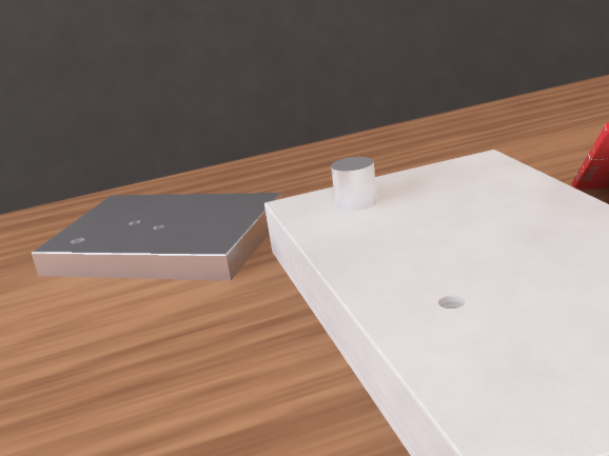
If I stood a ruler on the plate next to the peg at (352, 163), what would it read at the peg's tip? roughly 1.8 cm
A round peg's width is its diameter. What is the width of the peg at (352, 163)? roughly 1.8 cm
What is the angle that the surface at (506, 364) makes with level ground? roughly 0°
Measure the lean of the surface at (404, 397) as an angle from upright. roughly 0°
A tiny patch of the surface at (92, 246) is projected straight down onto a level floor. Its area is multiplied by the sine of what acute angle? roughly 90°
